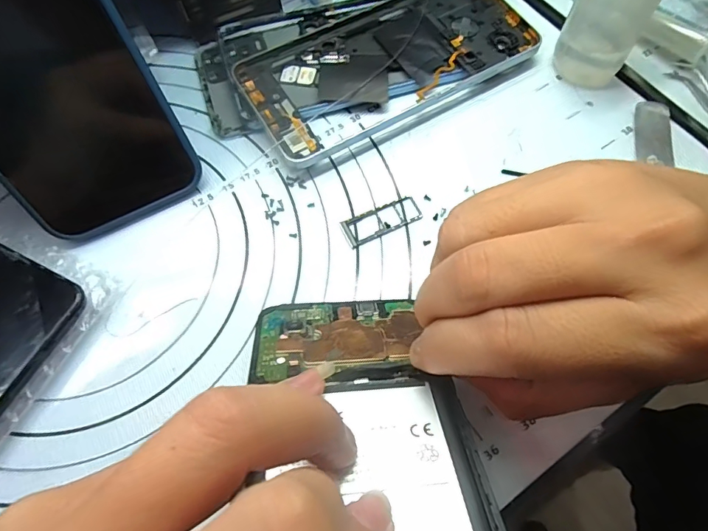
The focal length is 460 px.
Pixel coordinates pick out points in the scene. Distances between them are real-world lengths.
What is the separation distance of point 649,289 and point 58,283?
0.731 feet

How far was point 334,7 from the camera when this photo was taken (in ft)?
0.910

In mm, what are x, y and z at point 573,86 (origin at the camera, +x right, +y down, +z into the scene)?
(126, -103, 256)

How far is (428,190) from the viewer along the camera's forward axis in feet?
0.755

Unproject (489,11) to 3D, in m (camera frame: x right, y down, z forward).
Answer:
(0.081, -0.150, 0.268)

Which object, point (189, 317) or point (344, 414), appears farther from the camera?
point (189, 317)

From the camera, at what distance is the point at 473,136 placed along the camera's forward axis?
0.802 feet

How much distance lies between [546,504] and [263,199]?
83.0cm

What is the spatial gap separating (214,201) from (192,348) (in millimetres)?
75

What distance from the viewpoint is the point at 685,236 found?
0.347 feet

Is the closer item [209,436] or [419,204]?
[209,436]

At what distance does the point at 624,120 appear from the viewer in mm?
241

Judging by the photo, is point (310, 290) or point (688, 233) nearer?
point (688, 233)

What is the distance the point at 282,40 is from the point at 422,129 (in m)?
0.104

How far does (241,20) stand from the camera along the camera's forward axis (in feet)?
0.890

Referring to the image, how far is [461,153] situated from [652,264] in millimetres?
146

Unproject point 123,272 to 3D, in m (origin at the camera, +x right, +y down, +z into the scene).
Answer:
(-0.105, 0.003, 0.216)

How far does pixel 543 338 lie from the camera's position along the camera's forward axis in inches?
4.59

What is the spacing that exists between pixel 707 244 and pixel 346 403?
111mm

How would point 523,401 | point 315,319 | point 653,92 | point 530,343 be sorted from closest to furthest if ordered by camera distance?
point 530,343
point 523,401
point 315,319
point 653,92

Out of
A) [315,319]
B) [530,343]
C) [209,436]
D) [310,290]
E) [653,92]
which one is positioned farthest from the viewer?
[653,92]

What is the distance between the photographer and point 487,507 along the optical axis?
0.121m

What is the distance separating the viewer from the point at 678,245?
0.106 metres
